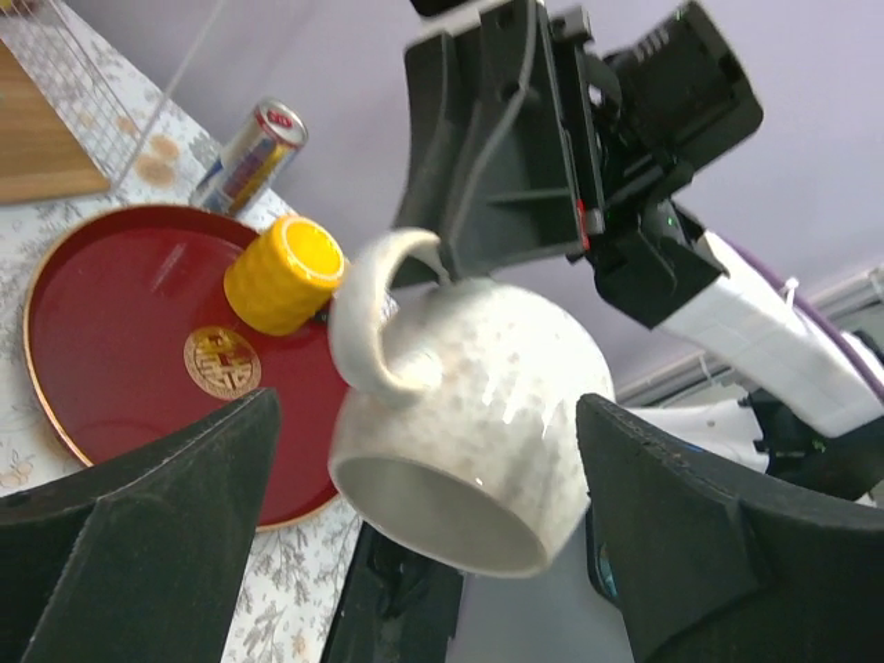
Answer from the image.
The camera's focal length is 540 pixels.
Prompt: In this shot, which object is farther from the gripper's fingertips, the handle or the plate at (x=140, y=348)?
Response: The plate.

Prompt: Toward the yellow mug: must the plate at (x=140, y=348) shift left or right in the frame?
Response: Right.

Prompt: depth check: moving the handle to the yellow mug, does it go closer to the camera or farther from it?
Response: Farther.

